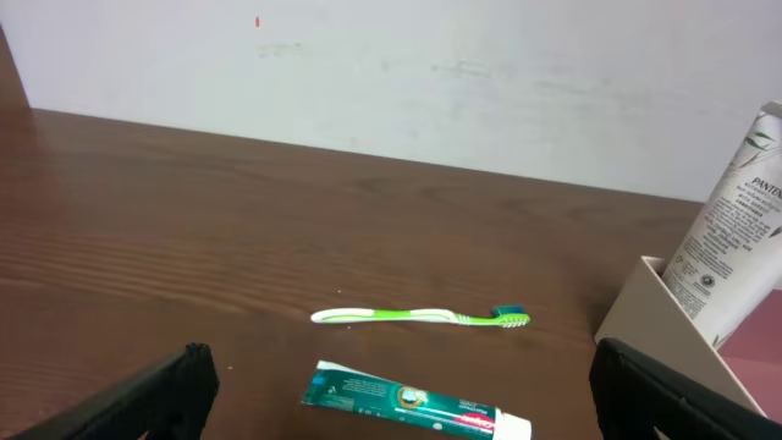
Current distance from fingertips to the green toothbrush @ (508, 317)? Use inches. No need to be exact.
11 in
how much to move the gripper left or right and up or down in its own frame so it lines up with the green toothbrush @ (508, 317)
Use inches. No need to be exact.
right: 4 in; down: 6 in
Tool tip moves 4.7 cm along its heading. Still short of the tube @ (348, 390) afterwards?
yes
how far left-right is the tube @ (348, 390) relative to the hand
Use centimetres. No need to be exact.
left: 3 cm
